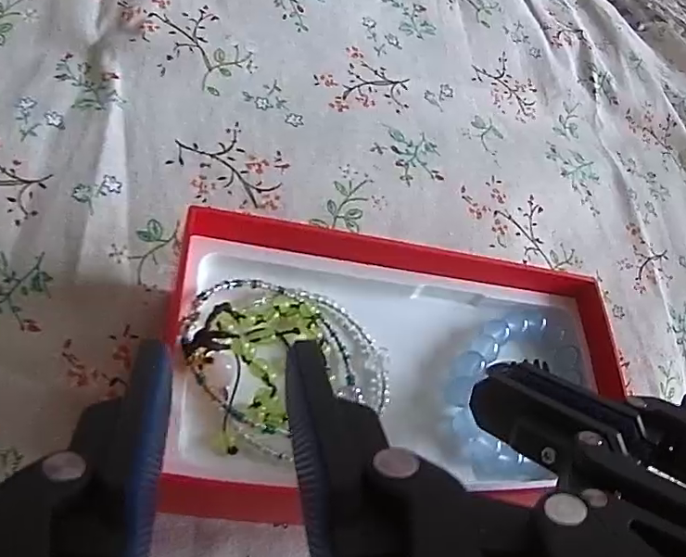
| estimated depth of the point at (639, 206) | 35.9 cm |
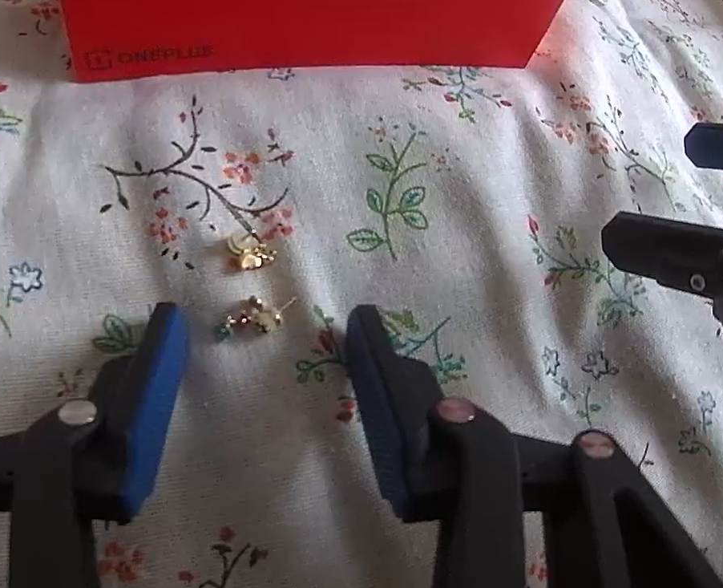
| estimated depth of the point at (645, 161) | 18.1 cm |
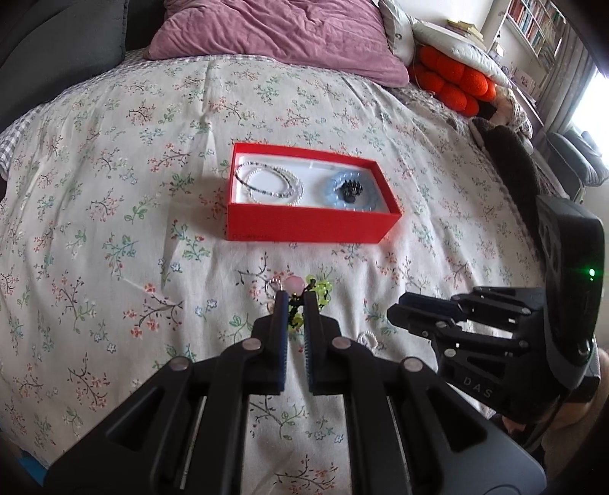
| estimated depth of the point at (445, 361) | 9.8 cm |
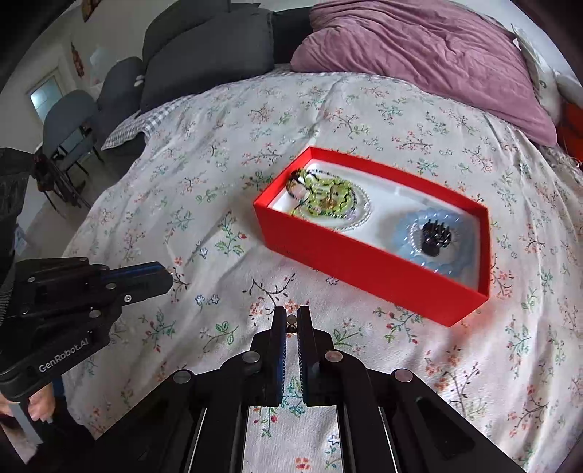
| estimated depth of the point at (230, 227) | 21.5 cm |
